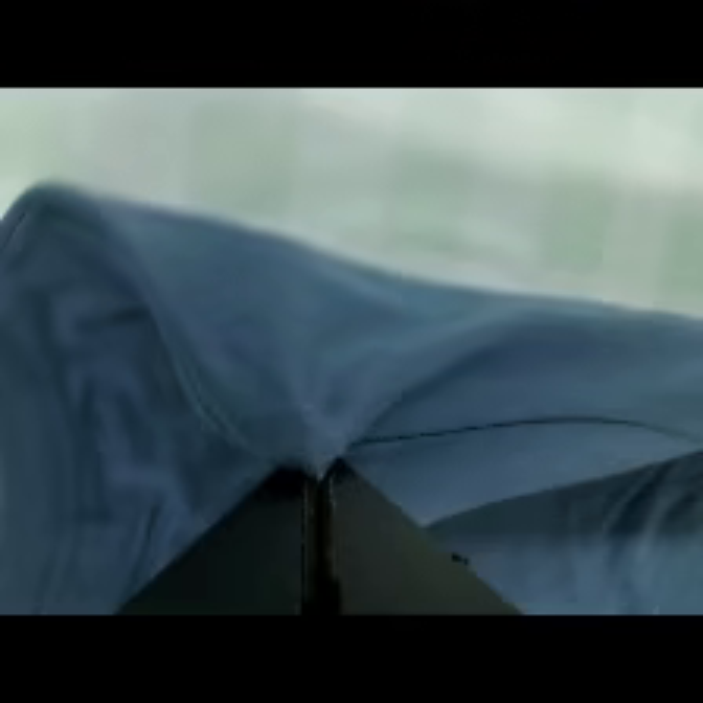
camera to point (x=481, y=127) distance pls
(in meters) ~0.303 m
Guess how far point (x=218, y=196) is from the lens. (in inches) ~10.5 in
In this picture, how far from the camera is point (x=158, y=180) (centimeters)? ~25.6 cm
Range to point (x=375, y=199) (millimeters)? ~292 mm
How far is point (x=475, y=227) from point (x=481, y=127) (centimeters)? ~4.0 cm
